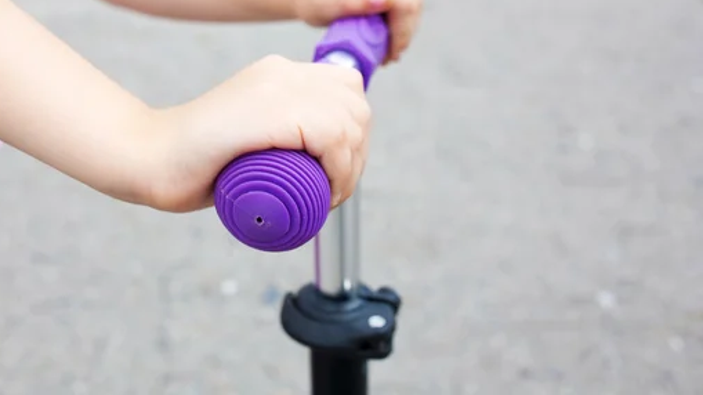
distance camera the chrome metal pole near (x=340, y=234)
In cm, please. Digits only.
=> 81
The spot at (x=286, y=200): less than 40 cm from camera? Answer yes or no.
=> no
From the camera, how far is the spot at (x=123, y=111) in cm? Digits only.
=> 64
Estimate how far from the lens the spot at (x=151, y=119) is. In cm, please. Digits only.
=> 64
